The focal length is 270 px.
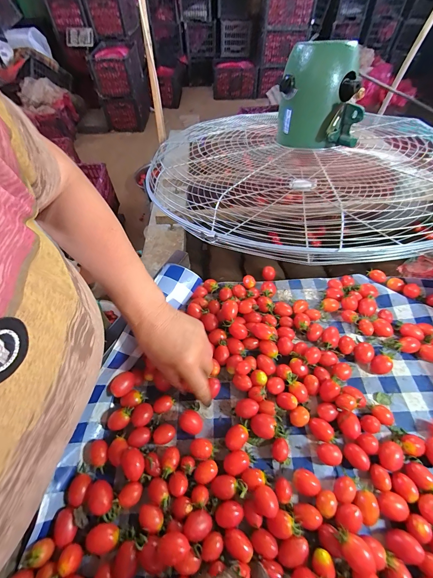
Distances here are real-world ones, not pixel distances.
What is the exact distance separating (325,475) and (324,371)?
0.418ft

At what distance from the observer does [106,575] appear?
0.267m

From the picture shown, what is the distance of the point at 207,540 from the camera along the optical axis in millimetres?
285

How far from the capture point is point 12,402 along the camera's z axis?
0.521 ft

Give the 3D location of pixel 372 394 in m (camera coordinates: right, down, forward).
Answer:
(0.224, 0.152, 0.386)

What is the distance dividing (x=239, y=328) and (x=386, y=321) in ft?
0.795

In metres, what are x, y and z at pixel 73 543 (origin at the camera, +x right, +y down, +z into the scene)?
(-0.151, 0.270, 0.285)

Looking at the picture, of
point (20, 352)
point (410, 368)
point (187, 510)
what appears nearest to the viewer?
point (20, 352)

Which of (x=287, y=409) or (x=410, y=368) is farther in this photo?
(x=410, y=368)

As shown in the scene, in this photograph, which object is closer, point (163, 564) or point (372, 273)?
point (163, 564)

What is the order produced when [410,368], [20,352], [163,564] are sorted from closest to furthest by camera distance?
[20,352]
[163,564]
[410,368]

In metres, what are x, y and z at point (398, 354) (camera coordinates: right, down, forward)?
(0.285, 0.103, 0.421)

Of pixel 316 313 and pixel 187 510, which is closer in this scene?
pixel 187 510

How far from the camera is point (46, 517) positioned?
29.1 cm

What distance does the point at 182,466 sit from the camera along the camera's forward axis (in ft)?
1.055

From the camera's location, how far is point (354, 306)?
0.464m

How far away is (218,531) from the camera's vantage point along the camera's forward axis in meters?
0.290

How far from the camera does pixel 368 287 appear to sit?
485mm

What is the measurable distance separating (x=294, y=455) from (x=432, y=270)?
373 mm

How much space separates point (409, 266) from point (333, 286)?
12.9cm

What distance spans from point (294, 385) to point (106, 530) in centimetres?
27.4

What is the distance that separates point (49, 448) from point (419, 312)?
0.544 meters

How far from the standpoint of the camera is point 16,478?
6.61 inches
